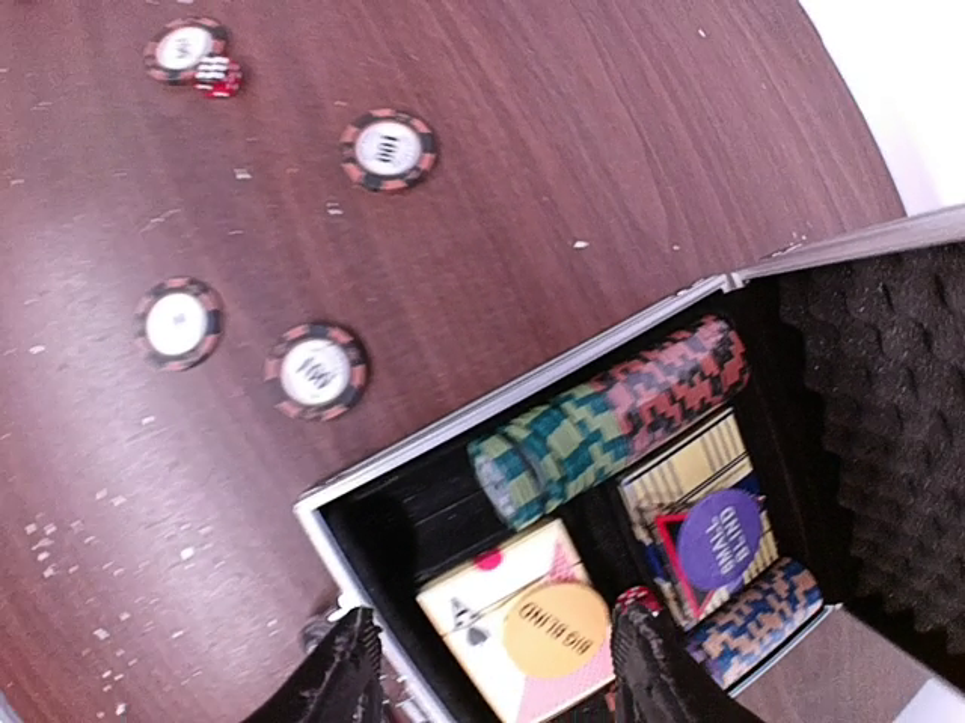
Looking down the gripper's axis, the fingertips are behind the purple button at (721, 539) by 9 cm.
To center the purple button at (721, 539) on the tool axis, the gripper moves 10 cm to the right and 7 cm down.
